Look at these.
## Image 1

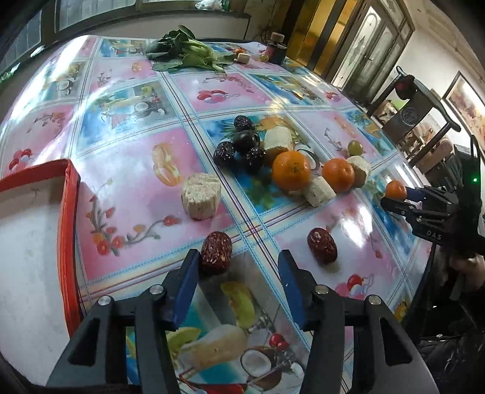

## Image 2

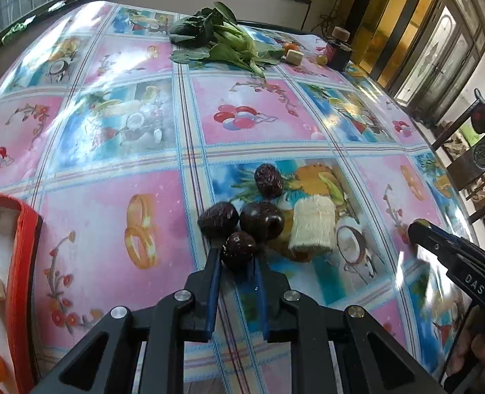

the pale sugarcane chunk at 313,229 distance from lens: 123 millimeters
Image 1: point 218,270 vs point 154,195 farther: point 154,195
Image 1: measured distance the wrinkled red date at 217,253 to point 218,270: 12 millimeters
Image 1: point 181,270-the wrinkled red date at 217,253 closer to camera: point 181,270
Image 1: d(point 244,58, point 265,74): 66 millimeters
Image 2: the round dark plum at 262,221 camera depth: 123 millimeters
